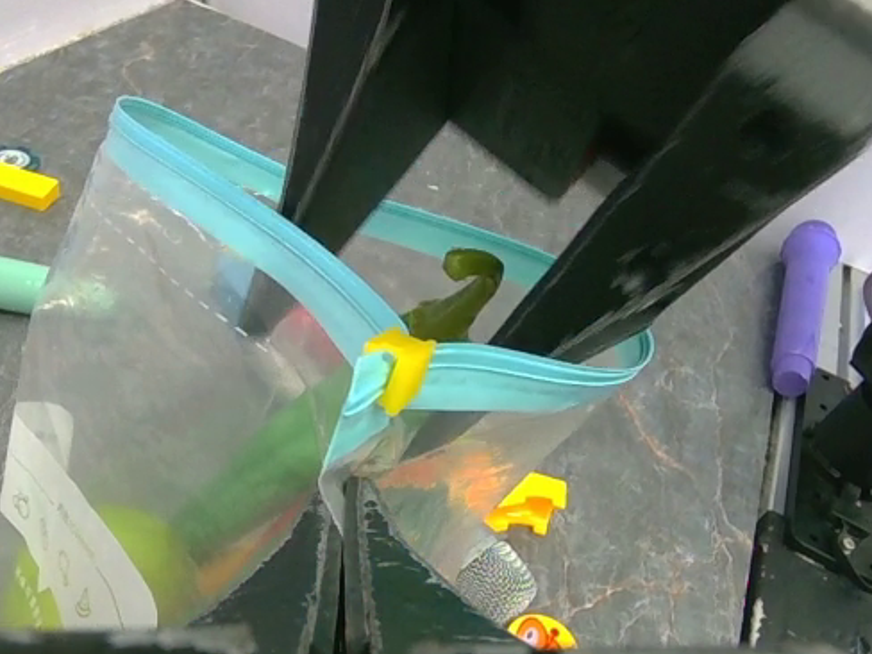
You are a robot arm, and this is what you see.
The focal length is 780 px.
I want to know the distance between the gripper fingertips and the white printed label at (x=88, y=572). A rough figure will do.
approximately 11 cm

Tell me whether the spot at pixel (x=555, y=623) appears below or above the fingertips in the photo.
below

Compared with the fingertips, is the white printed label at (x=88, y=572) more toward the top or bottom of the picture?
bottom

